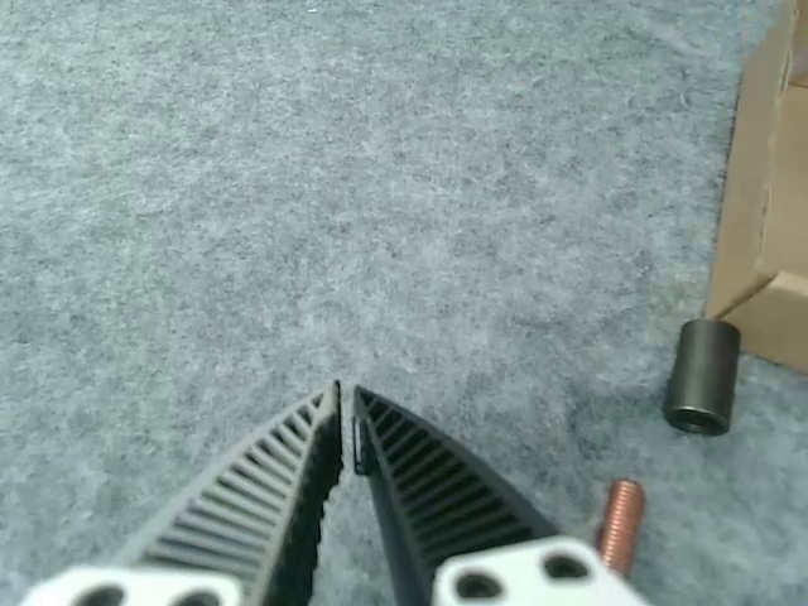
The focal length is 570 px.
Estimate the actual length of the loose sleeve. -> The physical length of the loose sleeve comes to roughly 1.4 inches.
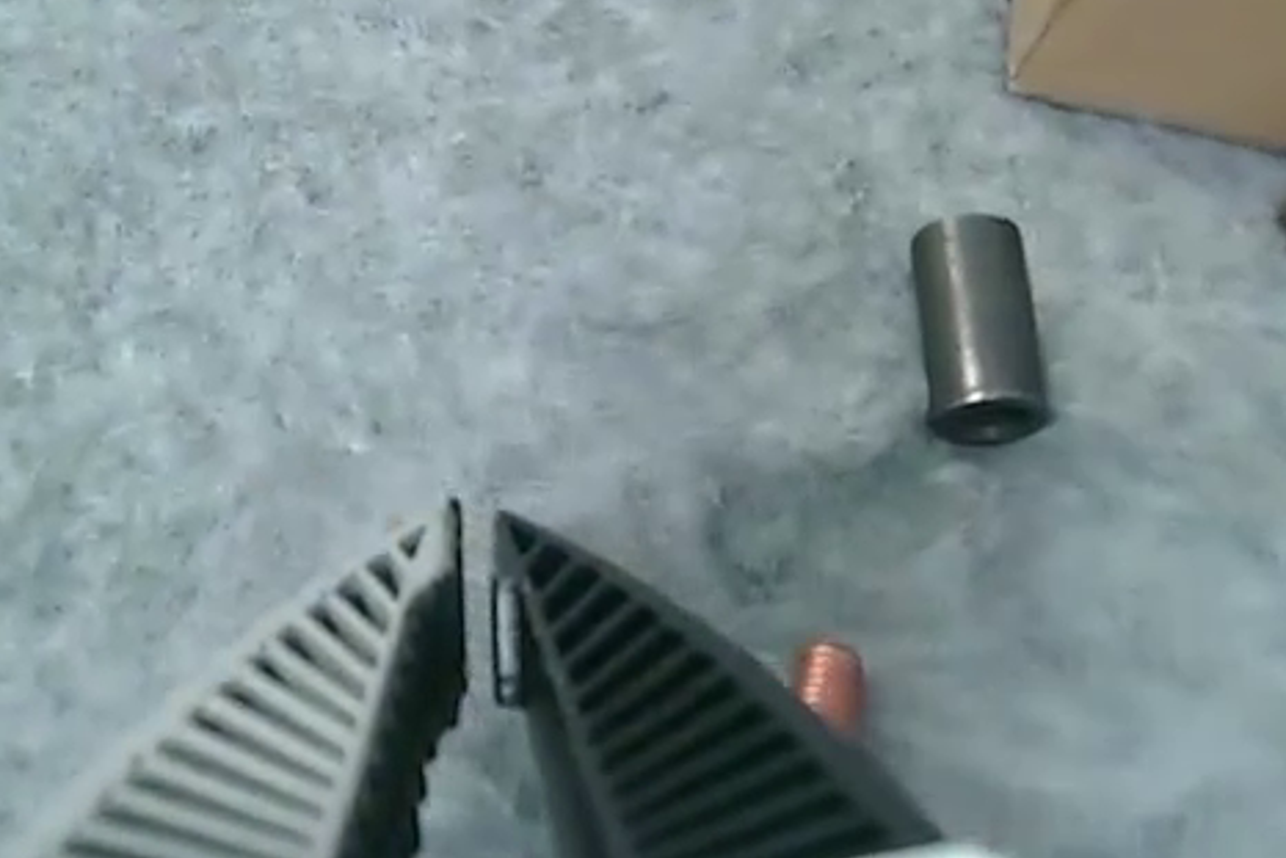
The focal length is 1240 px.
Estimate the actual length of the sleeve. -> The physical length of the sleeve comes to roughly 1.3 inches.
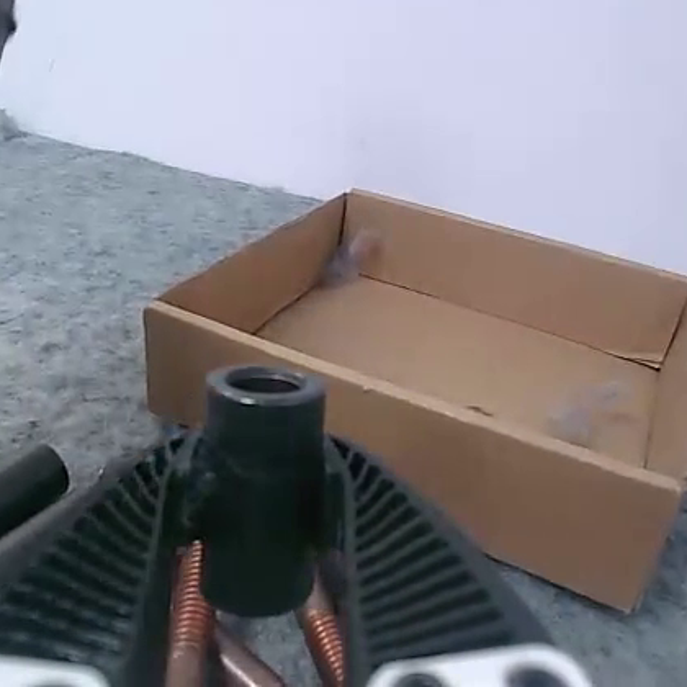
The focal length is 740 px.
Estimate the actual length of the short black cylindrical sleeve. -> The physical length of the short black cylindrical sleeve comes to roughly 1.5 inches.
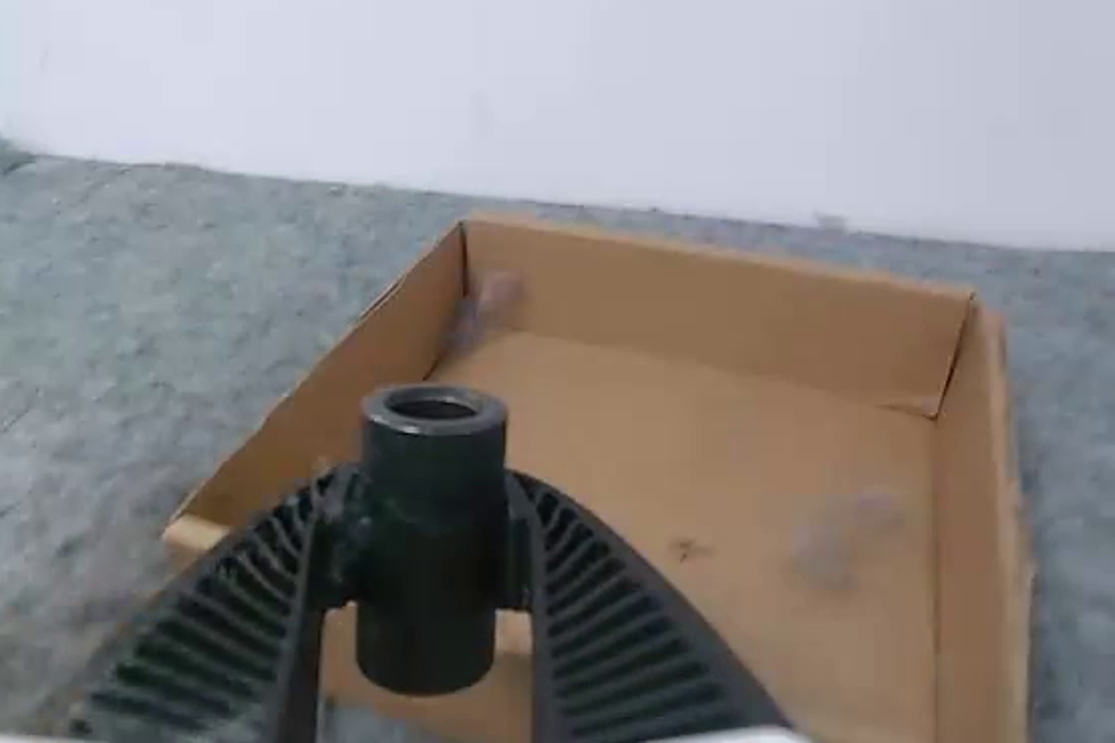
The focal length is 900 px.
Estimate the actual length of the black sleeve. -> The physical length of the black sleeve comes to roughly 1.5 inches.
